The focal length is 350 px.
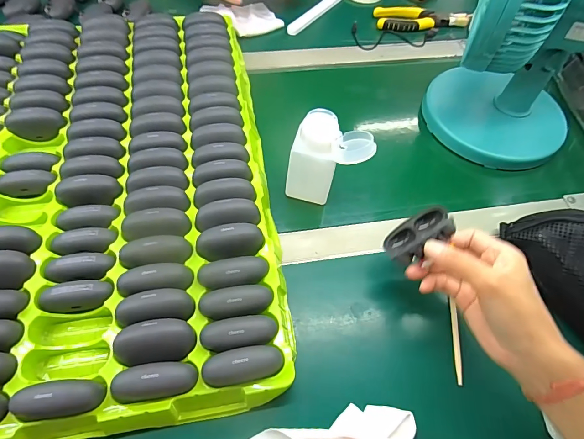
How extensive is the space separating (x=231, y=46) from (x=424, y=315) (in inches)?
18.36

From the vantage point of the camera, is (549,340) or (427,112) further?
(427,112)

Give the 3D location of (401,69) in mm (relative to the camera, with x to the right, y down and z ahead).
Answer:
(171, -233, 574)

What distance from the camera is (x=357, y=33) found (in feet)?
2.094

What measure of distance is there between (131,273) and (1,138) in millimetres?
279

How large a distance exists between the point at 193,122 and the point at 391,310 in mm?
336

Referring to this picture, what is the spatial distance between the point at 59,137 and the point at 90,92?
0.231ft

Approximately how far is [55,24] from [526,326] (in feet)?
2.297

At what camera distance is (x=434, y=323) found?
0.360 meters

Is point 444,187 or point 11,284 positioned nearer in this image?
point 11,284

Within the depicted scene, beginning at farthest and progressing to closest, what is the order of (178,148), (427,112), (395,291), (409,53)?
1. (409,53)
2. (427,112)
3. (178,148)
4. (395,291)

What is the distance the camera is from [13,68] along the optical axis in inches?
19.41

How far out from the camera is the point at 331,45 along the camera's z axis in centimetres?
62.5

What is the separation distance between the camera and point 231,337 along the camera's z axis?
0.981 feet

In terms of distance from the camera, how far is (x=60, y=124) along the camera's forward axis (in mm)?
455

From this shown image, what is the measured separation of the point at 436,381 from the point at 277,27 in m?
0.594

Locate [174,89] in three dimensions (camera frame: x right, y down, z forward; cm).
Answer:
(-16.3, -17.8, 50.1)

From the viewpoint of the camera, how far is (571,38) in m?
0.409

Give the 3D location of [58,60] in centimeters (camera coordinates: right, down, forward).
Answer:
(-32.4, -21.7, 50.1)

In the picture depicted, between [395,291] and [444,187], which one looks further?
[444,187]

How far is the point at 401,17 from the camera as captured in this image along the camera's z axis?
0.659 m

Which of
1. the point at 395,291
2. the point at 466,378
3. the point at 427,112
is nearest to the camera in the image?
the point at 466,378

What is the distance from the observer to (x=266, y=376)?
0.978 feet
